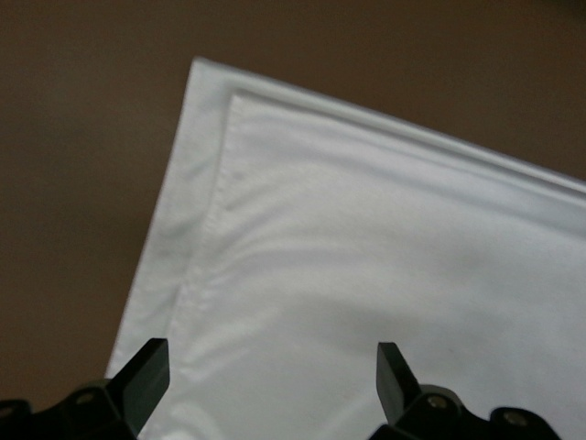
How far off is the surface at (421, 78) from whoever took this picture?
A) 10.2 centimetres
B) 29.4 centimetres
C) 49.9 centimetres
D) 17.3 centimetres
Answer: B
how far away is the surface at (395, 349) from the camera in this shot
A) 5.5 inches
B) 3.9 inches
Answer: A
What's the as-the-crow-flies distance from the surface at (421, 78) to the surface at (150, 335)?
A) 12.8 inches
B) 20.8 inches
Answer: A
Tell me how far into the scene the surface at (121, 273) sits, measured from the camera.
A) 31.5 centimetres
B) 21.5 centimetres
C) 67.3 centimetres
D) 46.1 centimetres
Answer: A
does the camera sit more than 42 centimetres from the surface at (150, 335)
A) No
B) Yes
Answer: A
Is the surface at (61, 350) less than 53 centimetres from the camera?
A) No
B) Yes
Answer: B
